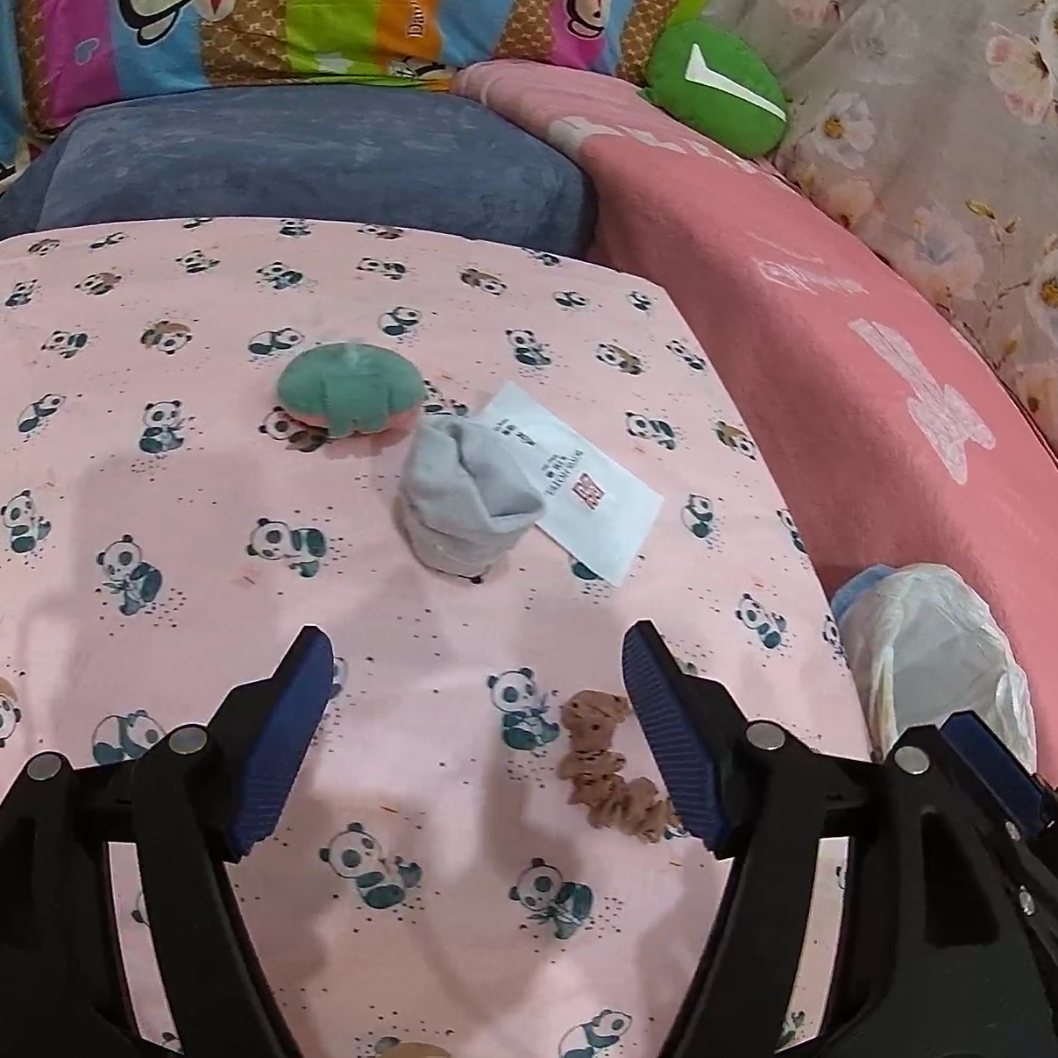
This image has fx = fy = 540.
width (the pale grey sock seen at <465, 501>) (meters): 0.056
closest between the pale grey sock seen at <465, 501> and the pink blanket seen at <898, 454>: pale grey sock
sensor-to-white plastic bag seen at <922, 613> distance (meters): 0.281
